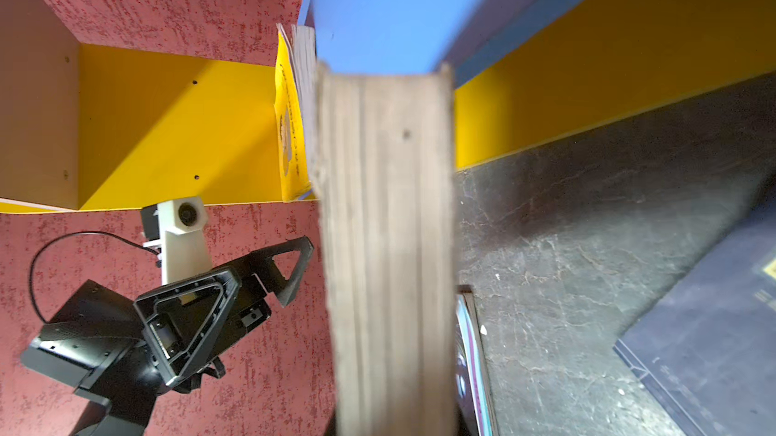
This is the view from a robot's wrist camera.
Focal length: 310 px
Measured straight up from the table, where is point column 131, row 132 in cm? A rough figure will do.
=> Roughly 34cm
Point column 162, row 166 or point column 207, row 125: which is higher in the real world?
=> Point column 162, row 166
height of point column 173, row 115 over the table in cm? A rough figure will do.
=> Roughly 29cm
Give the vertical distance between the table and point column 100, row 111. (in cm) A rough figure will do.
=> Roughly 37cm
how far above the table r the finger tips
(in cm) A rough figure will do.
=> Roughly 17cm
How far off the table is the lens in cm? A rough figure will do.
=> Roughly 21cm
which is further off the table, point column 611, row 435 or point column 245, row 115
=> Point column 245, row 115
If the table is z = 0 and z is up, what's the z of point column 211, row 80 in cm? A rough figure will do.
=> Roughly 25cm
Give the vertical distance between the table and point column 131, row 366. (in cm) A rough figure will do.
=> Roughly 31cm
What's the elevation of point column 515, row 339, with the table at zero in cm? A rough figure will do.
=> Roughly 0cm
